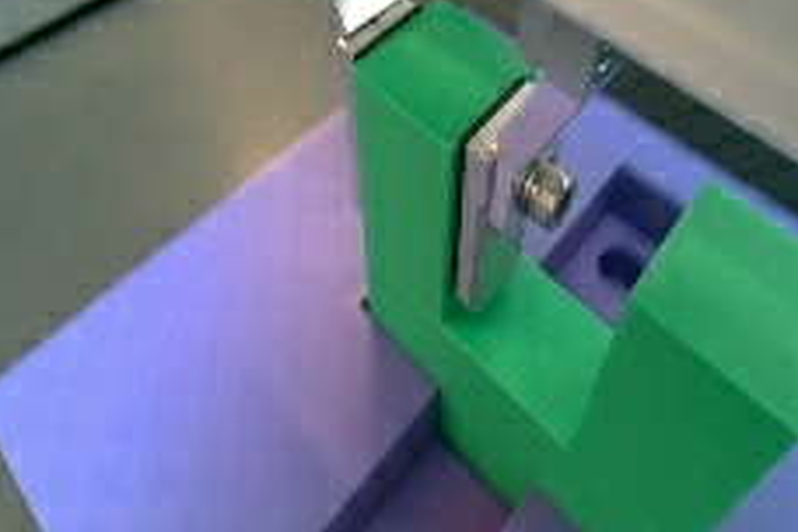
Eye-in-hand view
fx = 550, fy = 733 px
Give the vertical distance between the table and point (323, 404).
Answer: Point (323, 404) is 2 inches above the table.
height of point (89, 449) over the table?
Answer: Measured up from the table, point (89, 449) is at 2 inches.
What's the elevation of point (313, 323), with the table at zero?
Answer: Point (313, 323) is 2 inches above the table.
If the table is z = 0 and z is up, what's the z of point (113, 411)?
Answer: Relative to the table, the height of point (113, 411) is 2 inches.
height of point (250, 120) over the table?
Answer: Measured up from the table, point (250, 120) is at 0 inches.
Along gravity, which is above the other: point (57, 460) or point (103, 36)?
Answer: Of point (57, 460) and point (103, 36), point (57, 460) is higher.
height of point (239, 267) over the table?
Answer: Point (239, 267) is 2 inches above the table.
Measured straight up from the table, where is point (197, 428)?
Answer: Relative to the table, the height of point (197, 428) is 2 inches.
